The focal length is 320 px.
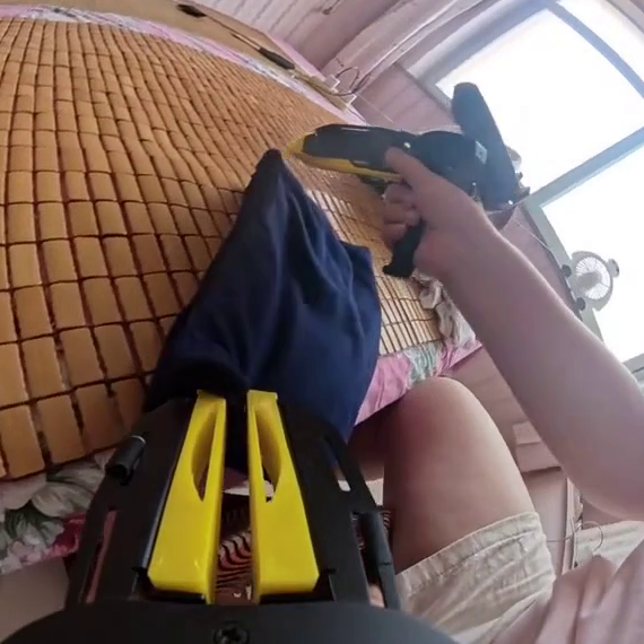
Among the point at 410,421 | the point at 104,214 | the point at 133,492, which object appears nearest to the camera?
the point at 133,492

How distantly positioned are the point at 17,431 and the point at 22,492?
0.032 metres

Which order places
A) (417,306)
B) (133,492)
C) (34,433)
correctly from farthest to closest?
(417,306)
(34,433)
(133,492)

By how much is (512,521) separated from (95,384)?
1.147 feet

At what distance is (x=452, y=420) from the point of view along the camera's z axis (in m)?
0.374

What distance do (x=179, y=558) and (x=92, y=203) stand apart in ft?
0.827

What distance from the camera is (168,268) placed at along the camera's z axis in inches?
8.68

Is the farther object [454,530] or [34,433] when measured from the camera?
[454,530]

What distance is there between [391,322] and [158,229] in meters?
0.319

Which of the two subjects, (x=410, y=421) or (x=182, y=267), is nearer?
(x=182, y=267)

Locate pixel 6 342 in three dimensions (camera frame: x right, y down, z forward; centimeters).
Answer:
(-16.7, 0.2, 11.4)

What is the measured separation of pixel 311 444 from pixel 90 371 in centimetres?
13.7

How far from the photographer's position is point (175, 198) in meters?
0.262

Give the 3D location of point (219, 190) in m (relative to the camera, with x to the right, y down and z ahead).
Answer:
(-0.101, -0.143, 0.316)

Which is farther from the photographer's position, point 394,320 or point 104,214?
point 394,320

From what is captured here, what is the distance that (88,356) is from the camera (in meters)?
0.147

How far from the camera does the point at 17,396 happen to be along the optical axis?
0.107 meters

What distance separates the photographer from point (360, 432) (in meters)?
0.458

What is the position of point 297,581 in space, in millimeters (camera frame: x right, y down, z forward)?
(-2, 53, 51)

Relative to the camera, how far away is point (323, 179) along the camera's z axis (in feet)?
1.783

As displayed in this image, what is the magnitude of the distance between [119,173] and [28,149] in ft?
0.282

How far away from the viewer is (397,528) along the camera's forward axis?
10.91 inches

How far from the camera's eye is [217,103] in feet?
1.462
